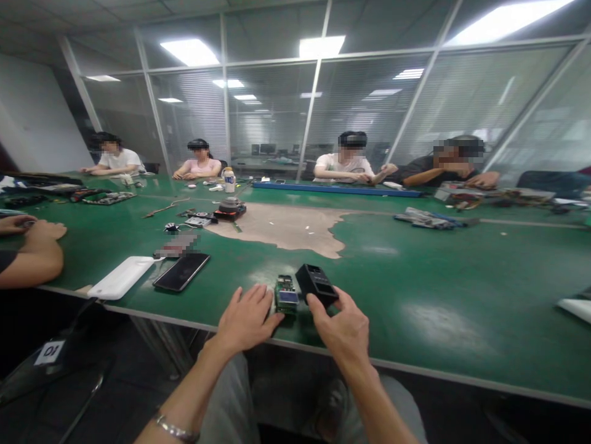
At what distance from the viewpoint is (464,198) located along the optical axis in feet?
4.588

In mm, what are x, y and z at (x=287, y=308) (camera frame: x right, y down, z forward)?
(-18, 229, 391)

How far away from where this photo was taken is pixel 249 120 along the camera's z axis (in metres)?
7.052

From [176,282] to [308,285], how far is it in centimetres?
30.3

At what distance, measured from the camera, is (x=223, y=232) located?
68.4 cm

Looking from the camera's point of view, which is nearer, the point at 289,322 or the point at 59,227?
the point at 289,322

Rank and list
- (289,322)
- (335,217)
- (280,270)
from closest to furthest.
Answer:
(289,322), (280,270), (335,217)

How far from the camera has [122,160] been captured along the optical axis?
6.520 ft

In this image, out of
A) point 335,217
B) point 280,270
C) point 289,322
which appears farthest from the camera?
point 335,217

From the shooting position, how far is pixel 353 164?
1.906 meters

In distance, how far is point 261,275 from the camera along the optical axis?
484 millimetres

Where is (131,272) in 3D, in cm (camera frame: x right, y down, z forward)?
(-39.1, 16.4, 38.1)

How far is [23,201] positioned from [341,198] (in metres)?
2.032

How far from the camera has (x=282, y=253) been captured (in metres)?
0.610

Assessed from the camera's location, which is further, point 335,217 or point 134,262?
point 335,217

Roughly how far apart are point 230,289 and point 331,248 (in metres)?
0.390

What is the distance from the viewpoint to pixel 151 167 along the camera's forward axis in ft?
7.931

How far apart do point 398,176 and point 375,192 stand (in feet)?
3.907

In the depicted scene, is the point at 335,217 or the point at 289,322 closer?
the point at 289,322

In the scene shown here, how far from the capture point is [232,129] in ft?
22.872

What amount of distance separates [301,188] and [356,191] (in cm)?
37.4

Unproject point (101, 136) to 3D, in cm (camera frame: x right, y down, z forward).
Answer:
(-227.6, -136.0, 176.7)

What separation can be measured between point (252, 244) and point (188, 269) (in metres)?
0.231
